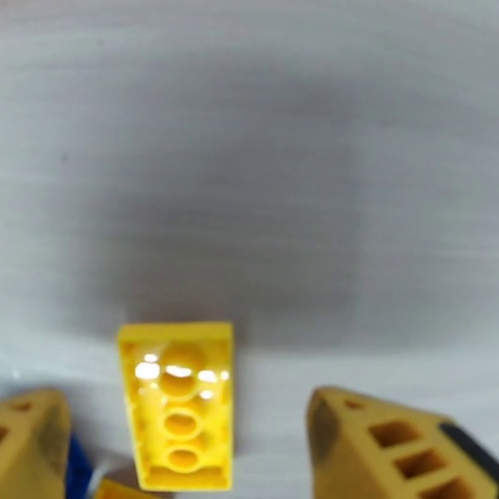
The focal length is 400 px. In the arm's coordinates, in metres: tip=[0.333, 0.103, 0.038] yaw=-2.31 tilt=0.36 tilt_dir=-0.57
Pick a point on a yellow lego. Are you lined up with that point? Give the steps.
Yellow lego: at (180, 402)
Where the gripper would land: (202, 385)
Error right in the image ≈ -0.006 m
Error up in the image ≈ -0.007 m
Image right, in the arm's axes = (cos(yaw), sin(yaw)) = (cos(-2.31), sin(-2.31)) = (-0.674, -0.739)
Image up, in the arm's axes = (-sin(yaw), cos(yaw)) = (0.739, -0.674)
Move = error right · image right + error up · image up = -0.006 · (-0.674, -0.739) + (-0.007) · (0.739, -0.674) = (-0.001, 0.009) m
Goal = tip + move = (0.333, 0.103) + (-0.001, 0.009) = (0.332, 0.112) m
Distance to move = √((-0.001)² + 0.009²) = 0.009 m
Lined up (within 0.02 m)? 0.009 < 0.02, so yes
